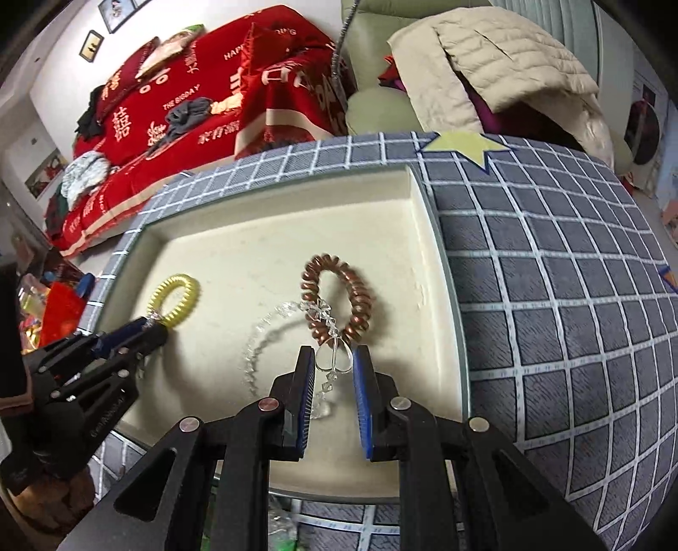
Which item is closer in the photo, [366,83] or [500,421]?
[500,421]

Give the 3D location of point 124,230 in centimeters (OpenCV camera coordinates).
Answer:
(-131.1, -37.1, 123.0)

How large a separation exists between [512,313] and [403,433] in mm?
116

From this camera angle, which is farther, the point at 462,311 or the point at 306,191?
the point at 306,191

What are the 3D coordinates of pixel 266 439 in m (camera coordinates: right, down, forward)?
(-0.019, 0.043, 0.064)

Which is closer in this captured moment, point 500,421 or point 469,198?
point 500,421

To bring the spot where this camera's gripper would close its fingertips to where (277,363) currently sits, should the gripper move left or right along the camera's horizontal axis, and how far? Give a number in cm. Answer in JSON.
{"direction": "left", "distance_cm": 3.4}

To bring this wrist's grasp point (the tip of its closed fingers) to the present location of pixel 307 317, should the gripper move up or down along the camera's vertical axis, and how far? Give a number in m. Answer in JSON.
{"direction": "up", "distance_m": 0.020}

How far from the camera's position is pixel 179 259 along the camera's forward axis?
0.23 meters

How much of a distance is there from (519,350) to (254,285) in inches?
7.32

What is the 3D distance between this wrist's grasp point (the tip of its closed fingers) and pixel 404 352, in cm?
4.1

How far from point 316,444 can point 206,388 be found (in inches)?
3.27

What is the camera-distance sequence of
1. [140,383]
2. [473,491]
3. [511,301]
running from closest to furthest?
[473,491] < [511,301] < [140,383]

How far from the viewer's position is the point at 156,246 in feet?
0.84

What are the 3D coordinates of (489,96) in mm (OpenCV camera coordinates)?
(286, -351, 308)

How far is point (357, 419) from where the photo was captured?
4.91 inches

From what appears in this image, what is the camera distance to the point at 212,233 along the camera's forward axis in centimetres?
24.1

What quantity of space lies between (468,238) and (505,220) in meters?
0.04

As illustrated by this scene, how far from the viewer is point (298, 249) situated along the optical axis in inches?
7.83

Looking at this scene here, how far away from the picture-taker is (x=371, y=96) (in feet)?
1.71

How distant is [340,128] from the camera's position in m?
0.76

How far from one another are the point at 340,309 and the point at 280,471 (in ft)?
0.34

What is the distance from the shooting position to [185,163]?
0.85m

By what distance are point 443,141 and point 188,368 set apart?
0.34 meters

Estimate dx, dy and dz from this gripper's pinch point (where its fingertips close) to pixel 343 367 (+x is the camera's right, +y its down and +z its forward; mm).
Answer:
(5, 6, 10)

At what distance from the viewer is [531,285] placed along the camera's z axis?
140 mm

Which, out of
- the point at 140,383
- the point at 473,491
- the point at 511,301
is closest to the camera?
the point at 473,491
